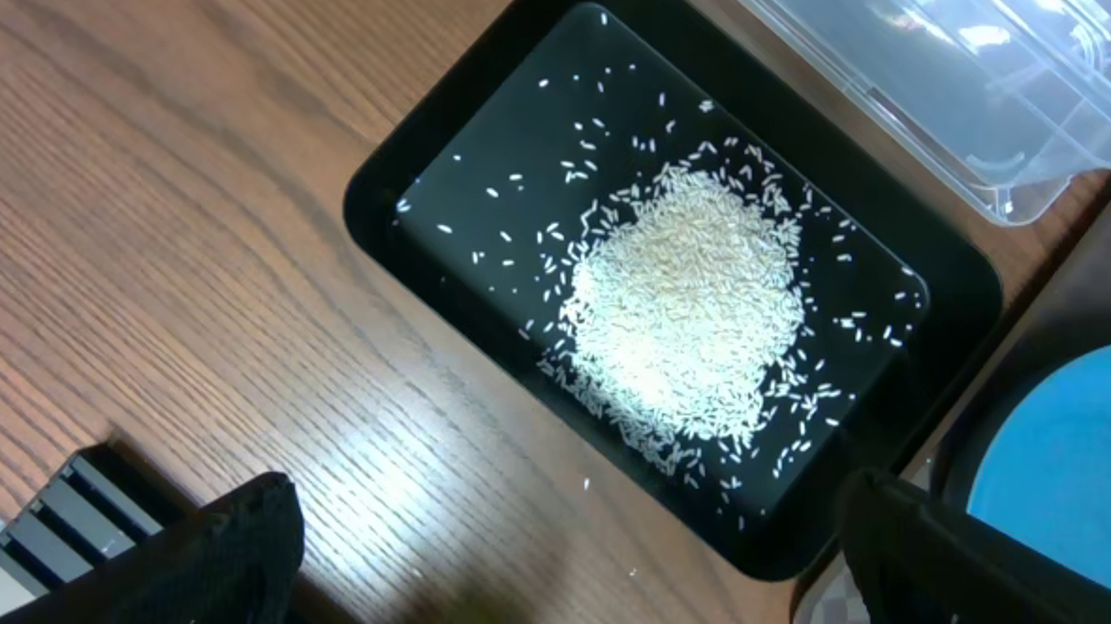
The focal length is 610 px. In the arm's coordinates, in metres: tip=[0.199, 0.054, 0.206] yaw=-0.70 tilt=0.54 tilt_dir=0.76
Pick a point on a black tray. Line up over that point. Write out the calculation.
Black tray: at (593, 14)
Where the gripper would land: (536, 387)
Offset right in the image ~ 0.028 m
Offset up in the image ~ 0.195 m
Image right, in the arm's axes = (cos(yaw), sin(yaw)) = (cos(-0.70), sin(-0.70)) = (0.765, -0.644)
Image up, in the arm's axes = (-sin(yaw), cos(yaw)) = (0.644, 0.765)
Move = offset right * image right + offset up * image up = 0.028 * (0.765, -0.644) + 0.195 * (0.644, 0.765) = (0.147, 0.131) m
New position = tip + move = (0.199, 0.054) + (0.147, 0.131) = (0.346, 0.185) m
Distance to move = sqrt(0.147**2 + 0.131**2) = 0.197 m
Lined up before moving (within 0.02 m)? 0.197 >= 0.02, so no
